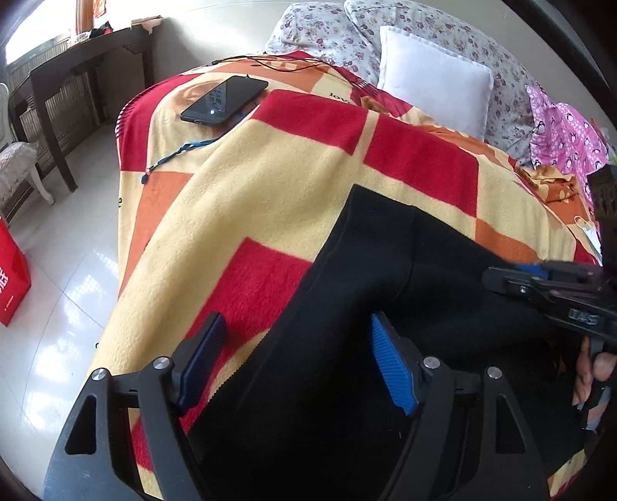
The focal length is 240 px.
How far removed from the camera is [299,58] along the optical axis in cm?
57.6

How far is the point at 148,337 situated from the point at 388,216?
0.558 feet

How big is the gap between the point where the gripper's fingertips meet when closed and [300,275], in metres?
0.03

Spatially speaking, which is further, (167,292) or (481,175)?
(481,175)

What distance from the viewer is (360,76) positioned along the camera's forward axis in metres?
0.57

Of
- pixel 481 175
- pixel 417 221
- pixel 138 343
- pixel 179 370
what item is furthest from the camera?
pixel 481 175

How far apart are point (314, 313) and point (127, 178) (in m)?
0.41

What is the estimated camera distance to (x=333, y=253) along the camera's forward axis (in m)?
0.14

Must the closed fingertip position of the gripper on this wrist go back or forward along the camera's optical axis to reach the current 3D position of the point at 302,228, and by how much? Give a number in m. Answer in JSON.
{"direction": "forward", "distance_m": 0.031}

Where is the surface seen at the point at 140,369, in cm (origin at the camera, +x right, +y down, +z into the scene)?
(-8.3, 6.2, 9.5)

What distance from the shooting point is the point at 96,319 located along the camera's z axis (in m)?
0.57

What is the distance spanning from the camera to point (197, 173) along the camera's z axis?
16.5 centimetres

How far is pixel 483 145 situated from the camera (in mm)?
410

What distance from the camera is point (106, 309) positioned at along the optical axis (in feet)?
1.97

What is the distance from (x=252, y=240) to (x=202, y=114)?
0.810ft

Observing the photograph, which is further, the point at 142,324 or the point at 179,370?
the point at 142,324

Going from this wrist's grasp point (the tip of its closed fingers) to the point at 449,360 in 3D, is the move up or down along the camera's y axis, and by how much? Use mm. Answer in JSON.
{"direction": "down", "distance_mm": 30}

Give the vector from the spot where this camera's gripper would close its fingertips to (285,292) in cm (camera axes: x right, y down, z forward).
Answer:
(-0.6, -1.1, 0.7)

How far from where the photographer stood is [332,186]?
0.17 metres

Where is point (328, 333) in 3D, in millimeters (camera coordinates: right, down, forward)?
(15, 37, 103)

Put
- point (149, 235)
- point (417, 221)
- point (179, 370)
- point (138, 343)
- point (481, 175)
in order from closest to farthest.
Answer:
point (179, 370)
point (138, 343)
point (417, 221)
point (481, 175)
point (149, 235)

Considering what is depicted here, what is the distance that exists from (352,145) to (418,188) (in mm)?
67

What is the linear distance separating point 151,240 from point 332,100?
0.20m

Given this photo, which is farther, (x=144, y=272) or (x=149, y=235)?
(x=149, y=235)

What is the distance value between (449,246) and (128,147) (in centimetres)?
49.1

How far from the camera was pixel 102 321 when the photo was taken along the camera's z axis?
0.57 m

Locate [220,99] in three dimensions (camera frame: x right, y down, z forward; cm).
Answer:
(-11.5, -23.3, 29.5)
